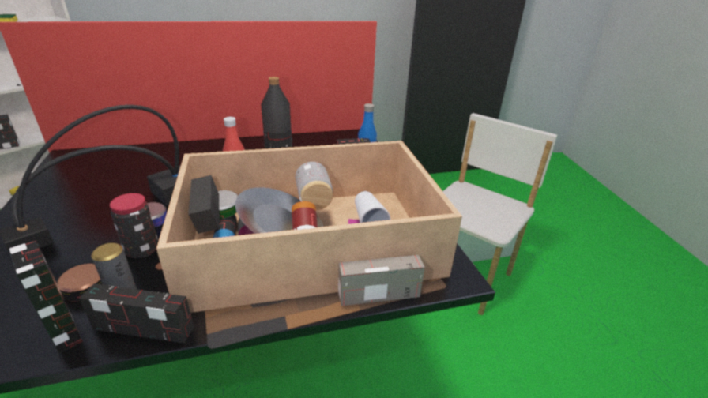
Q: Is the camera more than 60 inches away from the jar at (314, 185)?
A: No.
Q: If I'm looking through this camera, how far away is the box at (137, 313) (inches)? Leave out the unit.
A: 28.7
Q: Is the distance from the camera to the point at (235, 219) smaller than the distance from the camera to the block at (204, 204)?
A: No.
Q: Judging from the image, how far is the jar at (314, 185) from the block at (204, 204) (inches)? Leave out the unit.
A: 9.9
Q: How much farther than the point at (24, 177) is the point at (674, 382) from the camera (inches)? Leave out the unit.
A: 31.7
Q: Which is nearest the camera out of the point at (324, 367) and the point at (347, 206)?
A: point at (347, 206)
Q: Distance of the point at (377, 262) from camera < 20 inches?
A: No.
